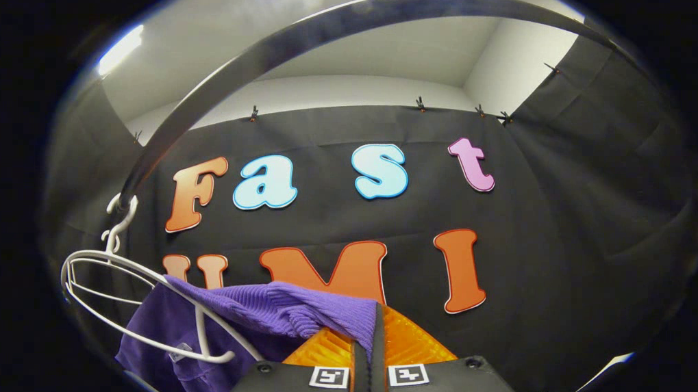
Compute the depth of the surface at (320, 138) in camera coordinates.
A: 33.8 in B: 53.1 in
A: 33.8 in
distance camera the surface at (345, 263)
A: 23.4 in B: 3.1 in C: 11.9 in D: 6.0 in
A: 23.4 in
Under 38 in from the camera, the surface at (288, 221)?
A: No B: Yes
B: Yes
Distance between the surface at (550, 237) and the surface at (505, 202) please
A: 27.5 in B: 12.9 in
B: 12.9 in
Camera-to-surface at (483, 133) range?
A: 76.7 in B: 38.5 in
B: 38.5 in
